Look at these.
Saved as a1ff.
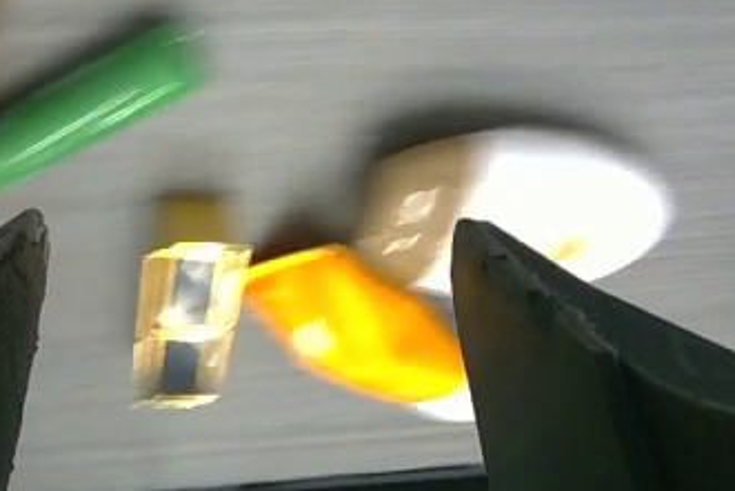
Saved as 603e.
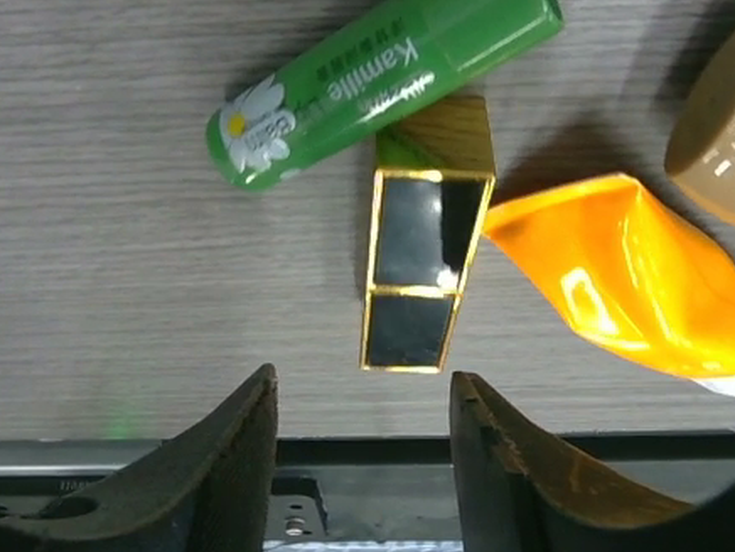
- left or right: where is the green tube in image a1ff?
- left
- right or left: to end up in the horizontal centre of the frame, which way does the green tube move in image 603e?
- left
